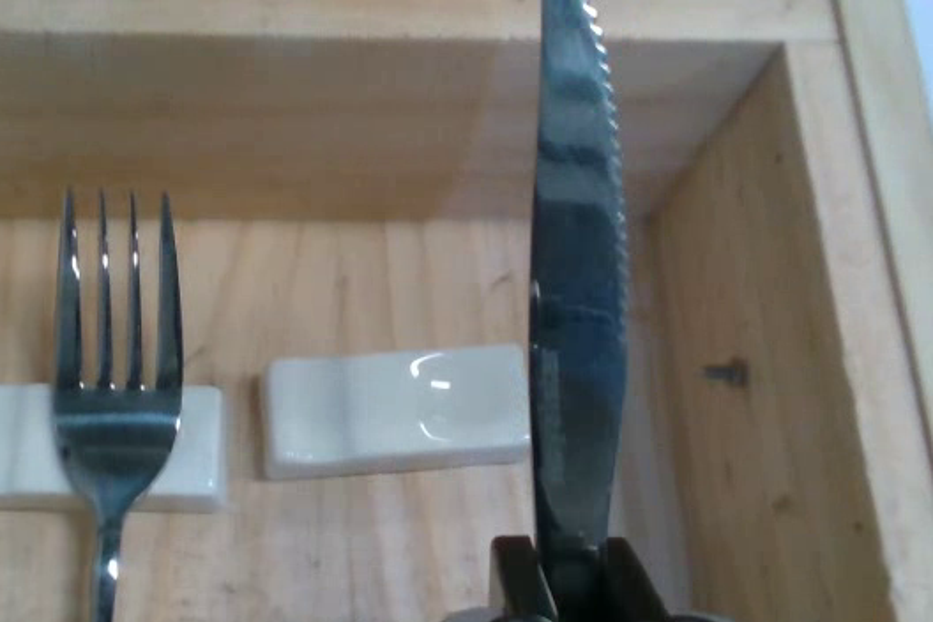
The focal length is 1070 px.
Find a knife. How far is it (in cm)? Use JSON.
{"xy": [582, 265], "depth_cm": 16.9}
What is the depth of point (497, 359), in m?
0.31
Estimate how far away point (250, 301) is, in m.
0.33
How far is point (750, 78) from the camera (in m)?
0.28
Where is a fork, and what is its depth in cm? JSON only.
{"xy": [113, 433], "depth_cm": 28.4}
